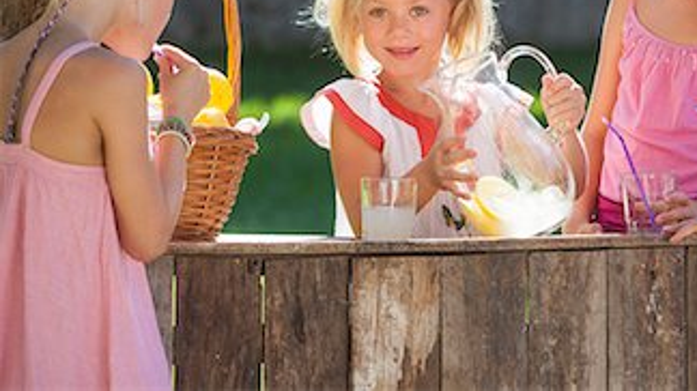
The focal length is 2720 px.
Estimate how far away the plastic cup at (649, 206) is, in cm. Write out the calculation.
Endpoints: (649, 172), (649, 234)
Physical size ~ 9.5 cm
Size in the image = 234 - 172 = 62 px
Distance from the camera = focal length * physical size / size in the image = 2720 * 9.5 / 62 = 416.8 cm
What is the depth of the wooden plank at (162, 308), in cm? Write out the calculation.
Endpoints: (169, 255), (168, 359)
Physical size ~ 14.7 cm
Size in the image = sqrt((169 - 168)**2 + (359 - 255)**2) = 104 px
Distance from the camera = focal length * physical size / size in the image = 2720 * 14.7 / 104 = 384.5 cm
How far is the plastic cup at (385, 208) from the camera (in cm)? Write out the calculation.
Endpoints: (388, 177), (388, 241)
Physical size ~ 9.1 cm
Size in the image = 241 - 177 = 64 px
Distance from the camera = focal length * physical size / size in the image = 2720 * 9.1 / 64 = 386.8 cm
